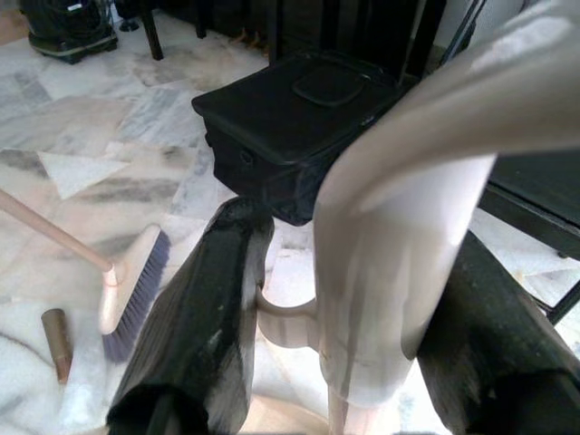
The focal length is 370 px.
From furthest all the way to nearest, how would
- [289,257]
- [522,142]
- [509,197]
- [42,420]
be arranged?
[289,257], [42,420], [509,197], [522,142]

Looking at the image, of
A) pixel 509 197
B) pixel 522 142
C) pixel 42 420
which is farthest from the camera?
pixel 42 420

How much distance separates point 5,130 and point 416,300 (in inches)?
59.23

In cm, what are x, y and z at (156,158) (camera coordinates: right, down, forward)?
(-41.2, -16.7, 112.7)

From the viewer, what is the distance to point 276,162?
0.79 metres

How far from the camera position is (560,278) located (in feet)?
2.93

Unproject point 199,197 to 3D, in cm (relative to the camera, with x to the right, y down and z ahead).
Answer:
(-25.3, -4.3, 102.9)

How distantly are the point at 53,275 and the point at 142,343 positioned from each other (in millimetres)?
971

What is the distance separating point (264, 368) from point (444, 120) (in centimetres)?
75.1

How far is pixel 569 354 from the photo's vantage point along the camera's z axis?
0.07 meters

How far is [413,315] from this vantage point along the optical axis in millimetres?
65

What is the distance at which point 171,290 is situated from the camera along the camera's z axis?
2.84 inches

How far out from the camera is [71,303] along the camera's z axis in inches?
32.50

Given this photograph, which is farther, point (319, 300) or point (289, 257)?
point (289, 257)

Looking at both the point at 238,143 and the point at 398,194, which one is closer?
the point at 398,194

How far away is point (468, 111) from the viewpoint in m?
0.07

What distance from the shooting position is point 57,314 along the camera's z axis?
0.78 meters

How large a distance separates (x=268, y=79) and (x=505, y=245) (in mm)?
764

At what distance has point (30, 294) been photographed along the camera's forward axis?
0.84m

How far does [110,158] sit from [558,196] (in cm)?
112.3

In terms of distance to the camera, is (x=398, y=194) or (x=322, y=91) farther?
(x=322, y=91)

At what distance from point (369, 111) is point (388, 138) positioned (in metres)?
0.88

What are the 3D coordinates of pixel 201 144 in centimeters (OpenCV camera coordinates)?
(-28.2, -21.7, 117.1)
